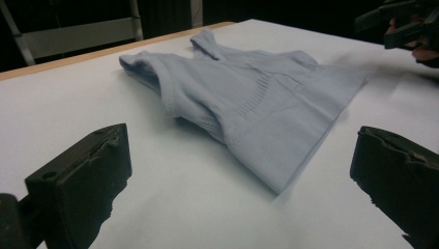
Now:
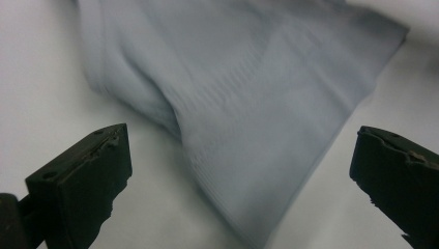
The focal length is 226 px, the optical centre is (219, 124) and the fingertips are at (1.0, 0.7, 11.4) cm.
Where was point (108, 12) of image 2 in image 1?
[174, 74]
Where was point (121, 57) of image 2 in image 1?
[183, 94]
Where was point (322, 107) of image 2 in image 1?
[311, 119]
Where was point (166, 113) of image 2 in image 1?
[211, 121]
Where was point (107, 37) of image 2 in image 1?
[175, 85]
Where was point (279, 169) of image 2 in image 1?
[286, 152]
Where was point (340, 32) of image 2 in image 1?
[316, 79]
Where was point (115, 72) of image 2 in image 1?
[180, 101]
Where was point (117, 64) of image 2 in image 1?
[181, 97]
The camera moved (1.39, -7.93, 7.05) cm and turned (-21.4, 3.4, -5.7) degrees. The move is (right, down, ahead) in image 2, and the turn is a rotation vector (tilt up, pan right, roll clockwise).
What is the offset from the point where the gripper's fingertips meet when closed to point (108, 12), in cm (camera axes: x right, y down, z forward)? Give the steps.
In image 1: (174, 74)
Lens distortion: small
Corrected for the turn = (174, 74) rotated by (21.4, -3.4, 5.7) degrees = (161, -36)
Disparity in x = 161 − 108 = 53 px
Pixels from centre = 161 − 219 = -58 px
Depth = (focal length × move right − pixels from centre × move ahead) ÷ disparity = (226 × 1.39 − (-58) × 7.05) ÷ 53 = (314.14 − (-408.9)) ÷ 53 = 723.04 ÷ 53 = 13.6 cm
Right of the camera = (x − centre x) × depth ÷ focal length = (108 − 219) × 13.6 ÷ 226 = -6.7 cm
Down from the camera = (y − centre y) × depth ÷ focal length = (12 − 124) × 13.6 ÷ 226 = -6.7 cm
From the fingertips = (right, down, depth) − fingertips = (-6.7, -6.7, 13.6) − (1.0, 0.7, 11.4) = (-7.7, -7.4, 2.2) cm
Between the fingers? no
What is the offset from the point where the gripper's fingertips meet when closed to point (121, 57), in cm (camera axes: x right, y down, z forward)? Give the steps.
In image 1: (183, 94)
Lens distortion: small
Corrected for the turn = (183, 94) rotated by (21.4, -3.4, 5.7) degrees = (171, -7)
Disparity in y = -7 − 57 = -64 px
Pixels from centre = -7 − 124 = -131 px
Depth = (focal length × move down − pixels from centre × move ahead) ÷ disparity = (226 × (-7.93) − (-131) × 7.05) ÷ (-64) = (-1792.18 − (-923.55)) ÷ (-64) = -868.63 ÷ (-64) = 13.6 cm
Right of the camera = (x − centre x) × depth ÷ focal length = (121 − 219) × 13.6 ÷ 226 = -5.9 cm
Down from the camera = (y − centre y) × depth ÷ focal length = (57 − 124) × 13.6 ÷ 226 = -4.0 cm
From the fingertips = (right, down, depth) − fingertips = (-5.9, -4.0, 13.6) − (1.0, 0.7, 11.4) = (-6.9, -4.7, 2.2) cm
Between the fingers? no
